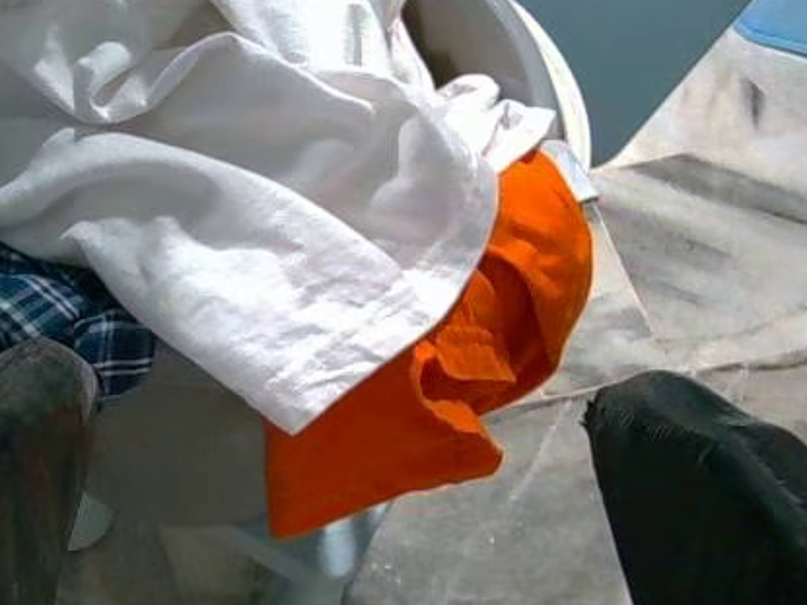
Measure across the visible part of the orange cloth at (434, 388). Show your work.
Physical size ≈ 16.9 cm
Endpoints: (296, 534), (588, 227)
Apparent size = √((588 - 296)² + (534 - 227)²) = 424 px
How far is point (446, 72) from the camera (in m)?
0.426
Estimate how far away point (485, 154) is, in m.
0.323
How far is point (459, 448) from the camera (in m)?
0.303
